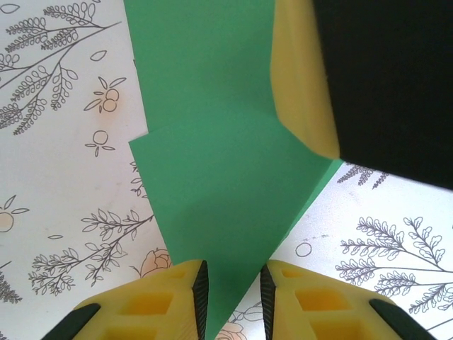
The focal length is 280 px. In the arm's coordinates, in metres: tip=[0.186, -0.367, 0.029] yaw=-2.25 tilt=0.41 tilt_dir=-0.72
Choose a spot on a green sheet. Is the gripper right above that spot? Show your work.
Green sheet: pixel (230, 180)
Spot straight below the gripper: (233, 257)
Error right in the picture ~ 0.000 m
Error up in the picture ~ 0.029 m
Picture right, in the arm's axes = (cos(yaw), sin(yaw)) = (cos(-2.25), sin(-2.25)) = (-0.628, -0.778)
Picture up, in the arm's axes = (-sin(yaw), cos(yaw)) = (0.778, -0.628)
Move = error right * picture right + error up * picture up = 0.000 * (-0.628, -0.778) + 0.029 * (0.778, -0.628) = (0.023, -0.018) m
Target = tip + move = (0.186, -0.367) + (0.023, -0.018) = (0.209, -0.385) m
Distance to move = sqrt(0.023**2 + (-0.018)**2) = 0.029 m
Lined up (within 0.02 m)? 0.029 >= 0.02, so no
